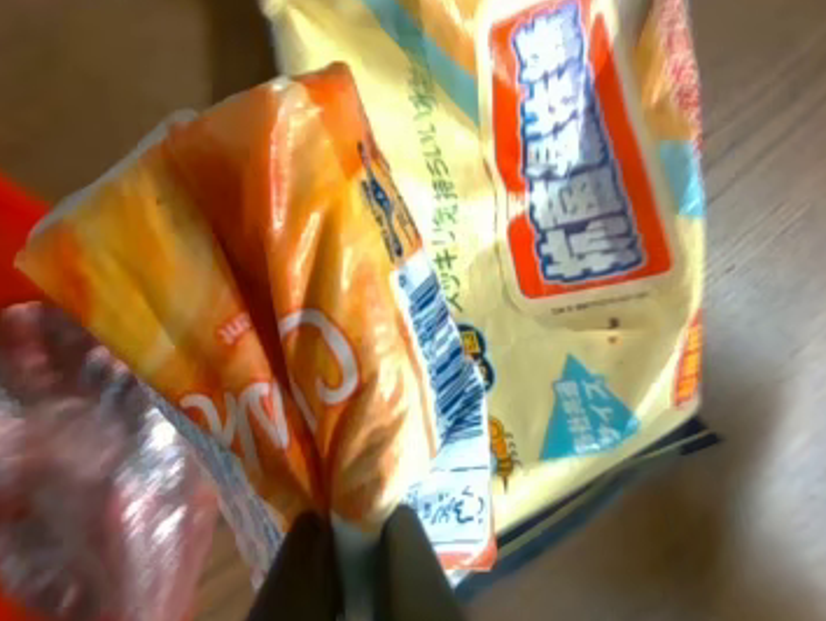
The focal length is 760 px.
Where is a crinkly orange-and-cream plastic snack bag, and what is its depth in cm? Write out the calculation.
Pixel: (234, 260)
Edge pixels: (164, 124), (337, 520)
Size in the image = √((337 - 164)² + (520 - 124)²) = 432 px
Actual size ≈ 5.3 cm
Distance = focal length · actual size / size in the image = 760 · 5.3 / 432 = 9.3 cm
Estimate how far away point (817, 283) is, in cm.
29.5
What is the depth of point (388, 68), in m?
0.206
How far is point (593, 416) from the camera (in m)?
0.207
